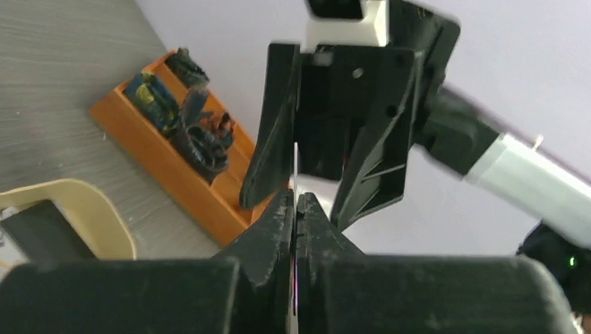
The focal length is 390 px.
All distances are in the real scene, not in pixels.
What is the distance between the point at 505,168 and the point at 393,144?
0.566 feet

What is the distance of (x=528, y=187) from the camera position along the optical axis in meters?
0.376

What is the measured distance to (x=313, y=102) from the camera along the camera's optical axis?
0.921 ft

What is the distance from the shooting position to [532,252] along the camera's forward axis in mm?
470

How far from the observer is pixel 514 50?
0.686 metres

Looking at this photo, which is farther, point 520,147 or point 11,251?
point 520,147

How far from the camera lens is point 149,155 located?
0.489 meters

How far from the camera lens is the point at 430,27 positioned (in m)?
0.306

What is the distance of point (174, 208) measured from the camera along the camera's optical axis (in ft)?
1.687

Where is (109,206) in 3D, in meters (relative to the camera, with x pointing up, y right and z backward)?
(-0.035, -0.167, -0.351)

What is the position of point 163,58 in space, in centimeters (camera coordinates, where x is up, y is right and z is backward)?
(17.4, -21.2, -61.5)

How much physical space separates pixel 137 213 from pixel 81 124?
4.81 inches

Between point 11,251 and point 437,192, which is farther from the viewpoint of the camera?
point 437,192

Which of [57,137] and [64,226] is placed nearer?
[64,226]

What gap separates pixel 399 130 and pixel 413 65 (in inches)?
1.67

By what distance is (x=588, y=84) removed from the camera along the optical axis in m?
0.672

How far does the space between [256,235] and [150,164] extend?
1.433ft

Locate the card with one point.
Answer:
(295, 168)
